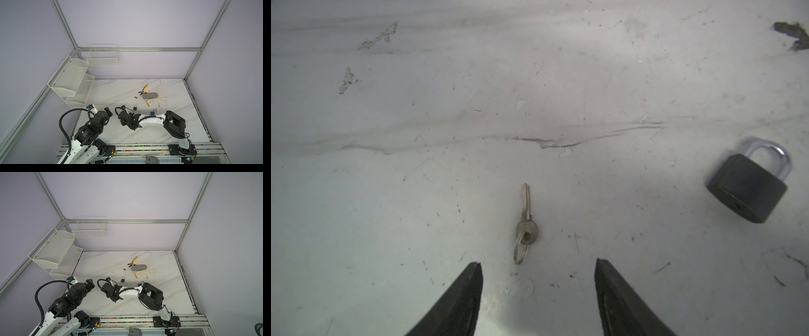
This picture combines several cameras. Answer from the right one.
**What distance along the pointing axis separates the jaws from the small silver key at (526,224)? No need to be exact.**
0.04 m.

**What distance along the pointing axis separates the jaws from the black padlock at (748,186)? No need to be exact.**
0.04 m.

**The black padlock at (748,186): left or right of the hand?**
Right.

